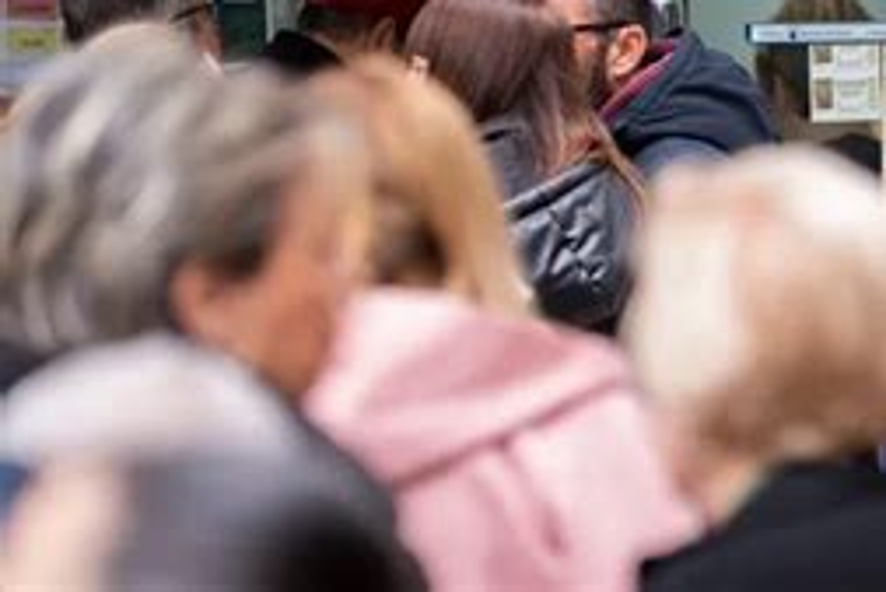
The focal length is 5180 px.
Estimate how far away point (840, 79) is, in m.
10.811
